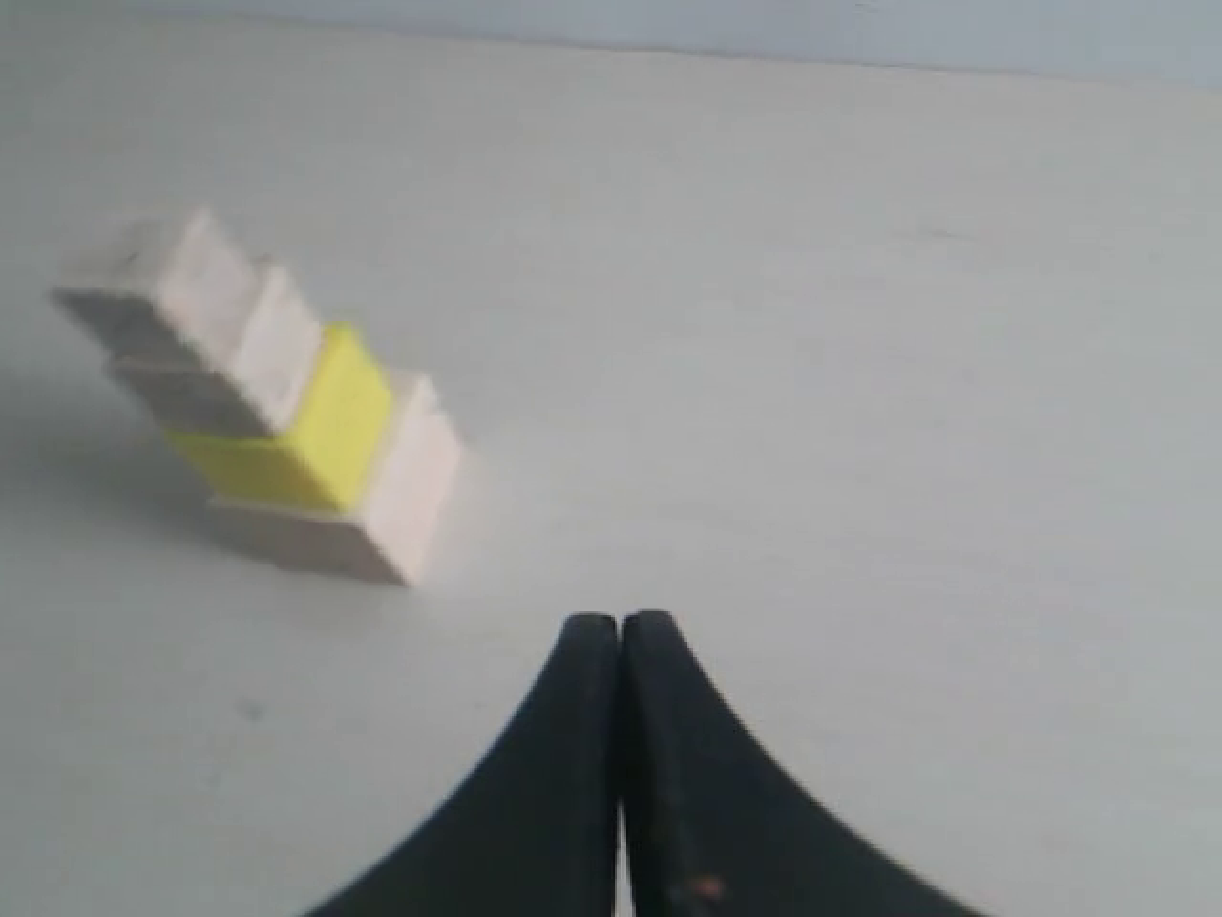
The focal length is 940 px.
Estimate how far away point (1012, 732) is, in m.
0.405
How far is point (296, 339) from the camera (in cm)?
36.5
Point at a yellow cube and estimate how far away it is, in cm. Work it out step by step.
Location: (312, 467)
Edges: (222, 493), (388, 384)
Size in pixels = sqrt((388 - 222)^2 + (493 - 384)^2) = 199 px
True size: about 8.7 cm
Distance from the camera = focal length * true size / size in pixels = 940 * 8.7 / 199 = 41.1 cm
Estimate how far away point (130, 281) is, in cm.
30.5
